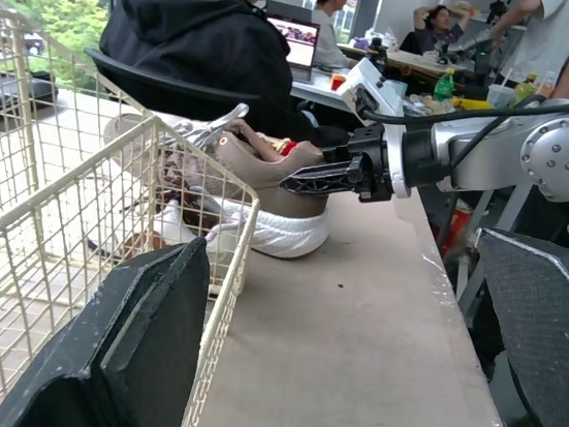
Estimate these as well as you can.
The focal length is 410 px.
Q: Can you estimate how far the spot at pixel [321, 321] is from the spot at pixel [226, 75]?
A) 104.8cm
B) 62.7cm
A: B) 62.7cm
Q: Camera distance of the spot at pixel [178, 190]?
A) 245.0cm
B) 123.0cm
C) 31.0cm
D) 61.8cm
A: C) 31.0cm
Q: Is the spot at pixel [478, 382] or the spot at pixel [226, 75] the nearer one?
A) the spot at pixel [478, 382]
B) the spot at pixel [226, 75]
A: A) the spot at pixel [478, 382]
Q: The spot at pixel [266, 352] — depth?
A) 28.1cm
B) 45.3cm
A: A) 28.1cm
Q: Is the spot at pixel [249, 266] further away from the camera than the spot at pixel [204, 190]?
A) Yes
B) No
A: A) Yes
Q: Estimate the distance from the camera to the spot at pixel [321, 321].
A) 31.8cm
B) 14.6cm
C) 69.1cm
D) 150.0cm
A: A) 31.8cm
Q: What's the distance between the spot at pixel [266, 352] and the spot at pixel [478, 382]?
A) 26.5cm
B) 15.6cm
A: B) 15.6cm
